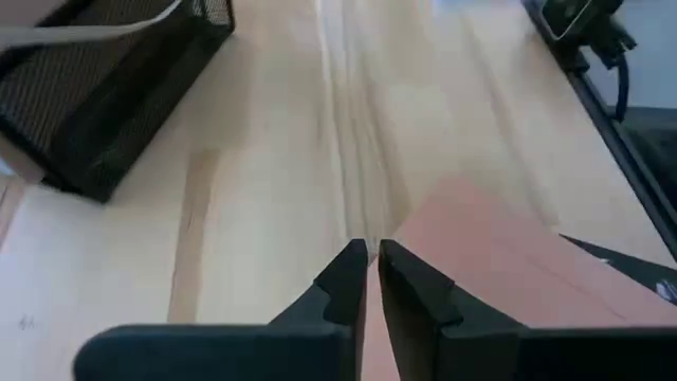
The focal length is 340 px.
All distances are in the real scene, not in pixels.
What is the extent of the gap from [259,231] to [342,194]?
2.15 inches

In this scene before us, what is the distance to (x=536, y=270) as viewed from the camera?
174mm

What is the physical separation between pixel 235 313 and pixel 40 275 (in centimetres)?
10.6

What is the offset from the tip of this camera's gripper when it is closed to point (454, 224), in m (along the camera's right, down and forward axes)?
(0.051, -0.002, 0.076)

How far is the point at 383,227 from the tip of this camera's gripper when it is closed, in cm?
9.6

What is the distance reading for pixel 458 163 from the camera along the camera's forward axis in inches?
9.05

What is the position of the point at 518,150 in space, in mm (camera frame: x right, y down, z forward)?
(124, -30, 239)

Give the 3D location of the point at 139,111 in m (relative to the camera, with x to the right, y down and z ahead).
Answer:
(-0.131, -0.053, 0.220)

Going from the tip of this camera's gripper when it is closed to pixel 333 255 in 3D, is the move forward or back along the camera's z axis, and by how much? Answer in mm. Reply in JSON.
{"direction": "forward", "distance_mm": 84}

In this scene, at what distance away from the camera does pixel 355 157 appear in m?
0.228

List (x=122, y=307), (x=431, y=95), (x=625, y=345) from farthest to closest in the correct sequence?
(x=431, y=95)
(x=122, y=307)
(x=625, y=345)

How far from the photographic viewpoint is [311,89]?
25.7cm

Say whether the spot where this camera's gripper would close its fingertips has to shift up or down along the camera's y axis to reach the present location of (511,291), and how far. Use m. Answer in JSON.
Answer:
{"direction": "down", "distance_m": 0.029}

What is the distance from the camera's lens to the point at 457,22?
308mm

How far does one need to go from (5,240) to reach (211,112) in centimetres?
13.6

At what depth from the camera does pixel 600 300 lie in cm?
16.7

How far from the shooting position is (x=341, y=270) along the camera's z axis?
0.267 feet

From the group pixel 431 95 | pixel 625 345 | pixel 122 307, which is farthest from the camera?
pixel 431 95

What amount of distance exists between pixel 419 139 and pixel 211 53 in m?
0.174

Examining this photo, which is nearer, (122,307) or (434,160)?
(122,307)

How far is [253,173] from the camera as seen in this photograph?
21.8 centimetres

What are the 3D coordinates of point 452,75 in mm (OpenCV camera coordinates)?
(88, -95, 273)

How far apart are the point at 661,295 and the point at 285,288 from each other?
194 millimetres

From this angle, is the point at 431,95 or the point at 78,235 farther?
the point at 431,95

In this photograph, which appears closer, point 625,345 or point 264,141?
point 625,345

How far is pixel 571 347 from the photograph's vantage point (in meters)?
0.035

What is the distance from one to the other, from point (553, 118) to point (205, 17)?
0.898ft
